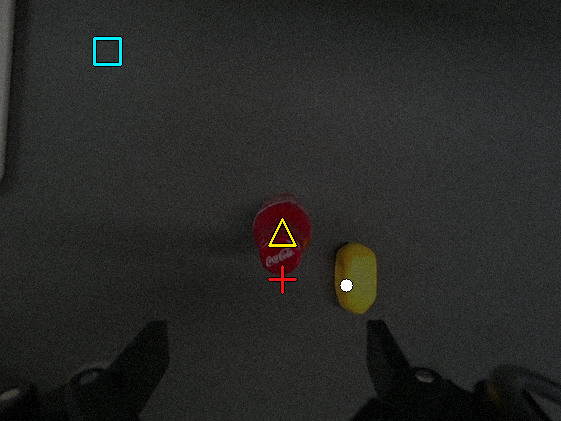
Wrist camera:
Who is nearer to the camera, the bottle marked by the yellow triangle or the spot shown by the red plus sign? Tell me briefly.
It's the bottle marked by the yellow triangle.
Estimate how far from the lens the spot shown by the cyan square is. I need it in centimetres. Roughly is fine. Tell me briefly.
Roughly 38 cm from the viewpoint.
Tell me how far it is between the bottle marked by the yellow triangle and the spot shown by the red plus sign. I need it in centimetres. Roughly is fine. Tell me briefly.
Around 20 cm, point to point.
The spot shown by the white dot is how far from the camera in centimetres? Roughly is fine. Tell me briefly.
Estimated at 37 cm.
